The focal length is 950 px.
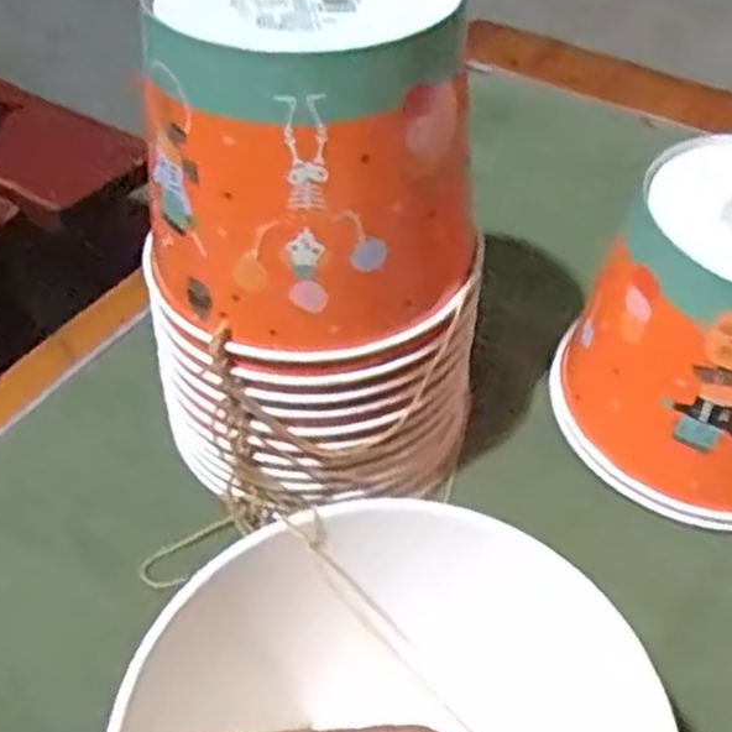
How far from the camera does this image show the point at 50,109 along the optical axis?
118.2cm

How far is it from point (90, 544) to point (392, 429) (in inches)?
7.92

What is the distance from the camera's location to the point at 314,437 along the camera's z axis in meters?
0.449

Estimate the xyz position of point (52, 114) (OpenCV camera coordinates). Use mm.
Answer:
(-399, -321, 1186)

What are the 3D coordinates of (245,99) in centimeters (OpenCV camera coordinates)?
(-4.4, -9.8, 34.2)

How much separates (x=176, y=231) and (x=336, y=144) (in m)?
0.095

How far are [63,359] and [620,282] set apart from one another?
33.8cm

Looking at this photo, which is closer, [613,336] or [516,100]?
[613,336]

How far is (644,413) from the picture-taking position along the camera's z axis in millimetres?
479

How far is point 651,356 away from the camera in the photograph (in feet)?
1.500

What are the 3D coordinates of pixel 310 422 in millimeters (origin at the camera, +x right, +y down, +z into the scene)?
(-26, 26, 444)

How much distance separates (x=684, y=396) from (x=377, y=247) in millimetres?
176

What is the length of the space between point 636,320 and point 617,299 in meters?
0.023

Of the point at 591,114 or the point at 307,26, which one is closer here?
the point at 307,26

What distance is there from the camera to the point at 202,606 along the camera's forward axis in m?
0.317

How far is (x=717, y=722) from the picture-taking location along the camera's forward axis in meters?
0.421

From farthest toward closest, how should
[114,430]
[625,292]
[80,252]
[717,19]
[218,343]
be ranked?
[80,252] → [717,19] → [114,430] → [625,292] → [218,343]

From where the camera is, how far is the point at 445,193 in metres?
0.408

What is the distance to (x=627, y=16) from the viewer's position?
0.794 meters

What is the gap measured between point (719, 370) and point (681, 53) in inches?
18.13

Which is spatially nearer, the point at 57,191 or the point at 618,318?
the point at 618,318

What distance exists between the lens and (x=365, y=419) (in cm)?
44.7

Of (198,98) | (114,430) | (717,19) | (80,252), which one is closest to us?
(198,98)
